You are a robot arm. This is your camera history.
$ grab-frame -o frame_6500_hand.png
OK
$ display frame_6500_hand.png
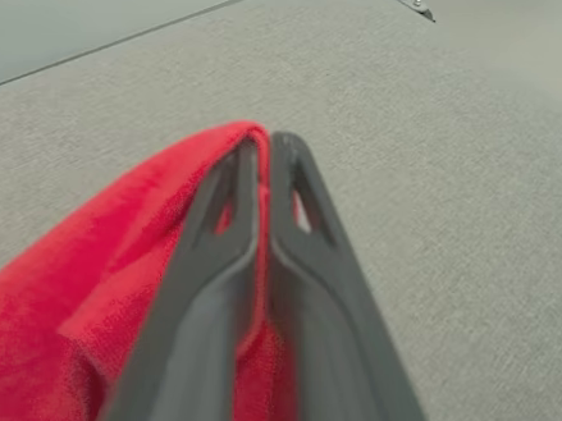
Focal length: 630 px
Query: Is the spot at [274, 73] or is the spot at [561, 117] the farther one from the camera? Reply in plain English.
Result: I'd go with the spot at [561, 117].
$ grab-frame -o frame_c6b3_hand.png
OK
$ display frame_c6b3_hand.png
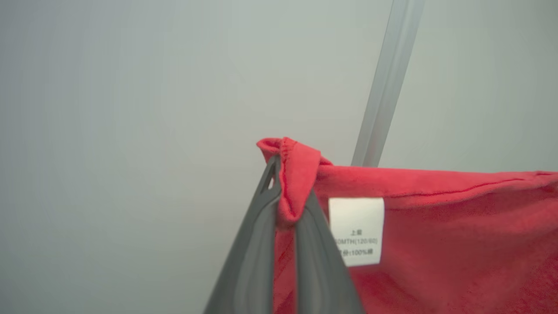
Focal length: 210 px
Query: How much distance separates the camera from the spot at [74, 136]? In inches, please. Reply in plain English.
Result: Maybe 10.3 in.
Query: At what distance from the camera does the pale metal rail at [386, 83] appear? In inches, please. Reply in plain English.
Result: About 14.8 in from the camera.
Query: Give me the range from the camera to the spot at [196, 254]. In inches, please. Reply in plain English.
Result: It's about 14.1 in away.
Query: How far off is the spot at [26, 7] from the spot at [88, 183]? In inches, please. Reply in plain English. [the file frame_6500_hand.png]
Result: Best guess: 19.1 in.
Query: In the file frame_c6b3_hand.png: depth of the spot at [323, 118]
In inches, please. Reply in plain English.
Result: 14.0 in, roughly.
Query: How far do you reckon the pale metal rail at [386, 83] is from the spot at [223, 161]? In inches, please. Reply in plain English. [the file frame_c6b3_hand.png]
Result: I'd say 12.3 in.
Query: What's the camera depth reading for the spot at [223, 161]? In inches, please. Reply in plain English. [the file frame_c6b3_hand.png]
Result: The spot at [223, 161] sits about 12.9 in away.
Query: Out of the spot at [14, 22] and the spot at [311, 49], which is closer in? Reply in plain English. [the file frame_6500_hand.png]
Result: The spot at [311, 49], I think.
